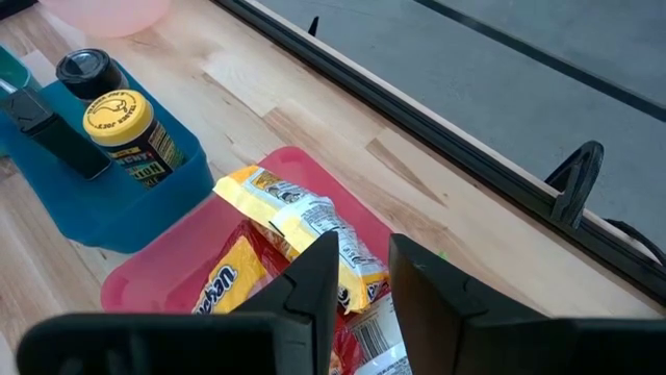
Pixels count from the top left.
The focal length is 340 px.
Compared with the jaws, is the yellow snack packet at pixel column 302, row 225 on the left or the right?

left

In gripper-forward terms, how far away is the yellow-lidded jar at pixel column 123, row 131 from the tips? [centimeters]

15.6 centimeters

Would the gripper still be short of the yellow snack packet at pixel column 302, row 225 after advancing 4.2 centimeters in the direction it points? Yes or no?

yes

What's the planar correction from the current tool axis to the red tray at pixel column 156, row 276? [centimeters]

15.7 centimeters left / 10.8 centimeters down

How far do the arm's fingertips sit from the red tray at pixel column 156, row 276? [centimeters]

23.5 centimeters

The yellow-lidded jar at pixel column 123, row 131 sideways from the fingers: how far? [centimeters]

16.9 centimeters left

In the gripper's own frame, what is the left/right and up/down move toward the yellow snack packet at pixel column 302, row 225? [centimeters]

2.9 centimeters left / 3.3 centimeters down

